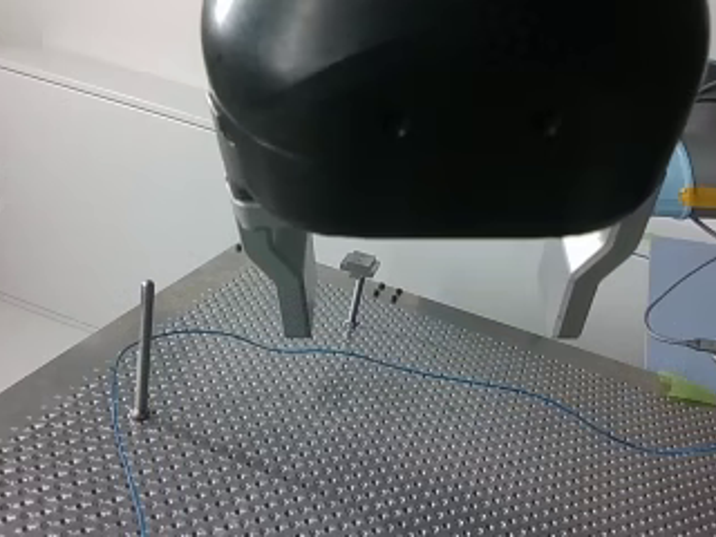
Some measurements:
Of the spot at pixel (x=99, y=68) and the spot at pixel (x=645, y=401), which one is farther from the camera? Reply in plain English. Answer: The spot at pixel (x=99, y=68) is further away.
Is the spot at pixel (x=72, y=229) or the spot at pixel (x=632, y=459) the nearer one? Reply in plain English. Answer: the spot at pixel (x=632, y=459)
